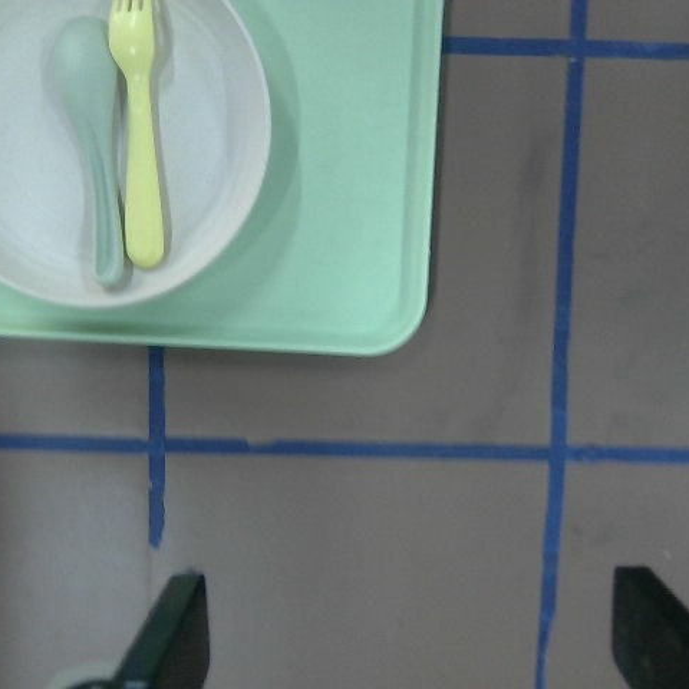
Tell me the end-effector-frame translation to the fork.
14 centimeters left; 21 centimeters up; 23 centimeters forward
